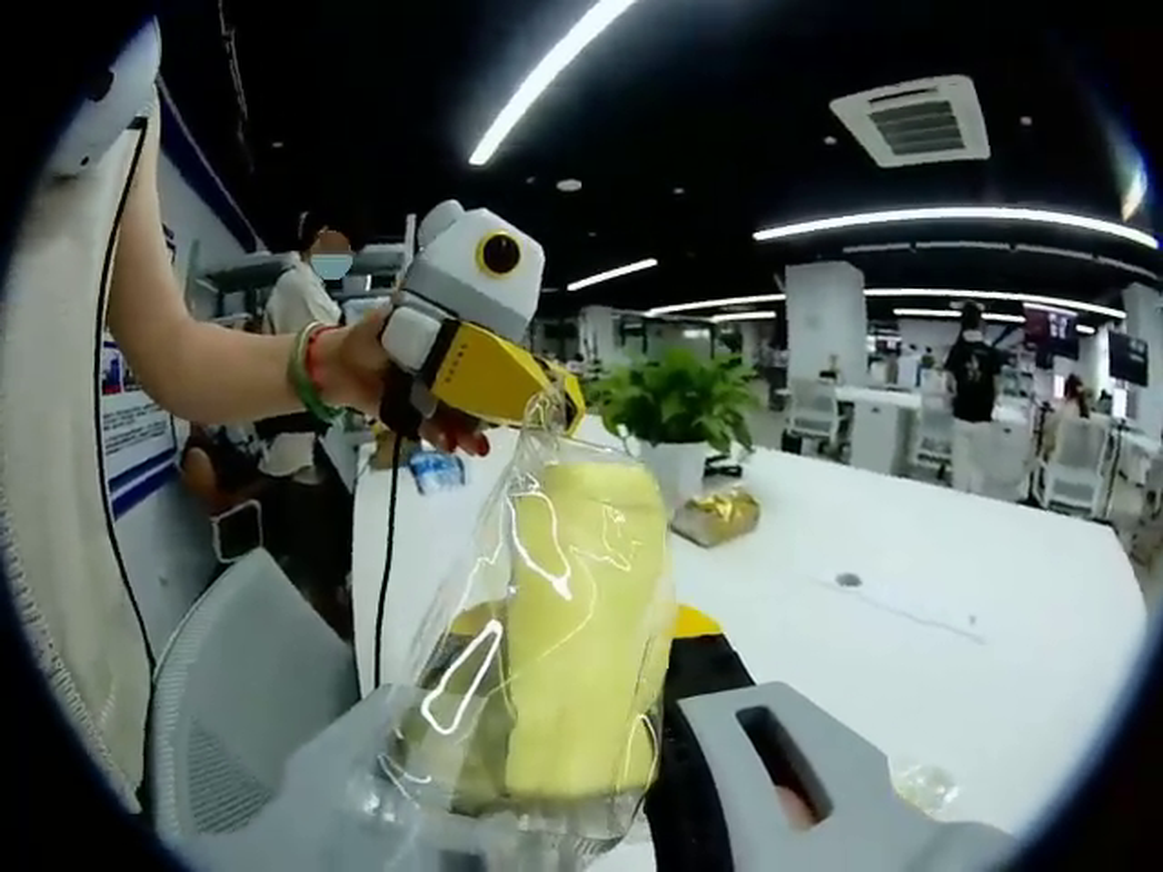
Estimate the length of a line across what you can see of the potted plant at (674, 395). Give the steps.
Physical span: about 23.2 cm
Edge pixels: (647, 361), (720, 451)
Span in the image = sqrt((720 - 647)^2 + (451 - 361)^2) = 116 px
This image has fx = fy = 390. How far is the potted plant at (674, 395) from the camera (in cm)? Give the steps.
Distance from the camera = focal length * physical span / span in the image = 390 * 23.2 / 116 = 78.0 cm
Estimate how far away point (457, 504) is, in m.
0.82
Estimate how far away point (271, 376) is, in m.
0.21
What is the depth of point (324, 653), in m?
0.29
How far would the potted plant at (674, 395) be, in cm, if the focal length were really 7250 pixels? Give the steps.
Distance from the camera = focal length * physical span / span in the image = 7250 * 23.2 / 116 = 1450.0 cm
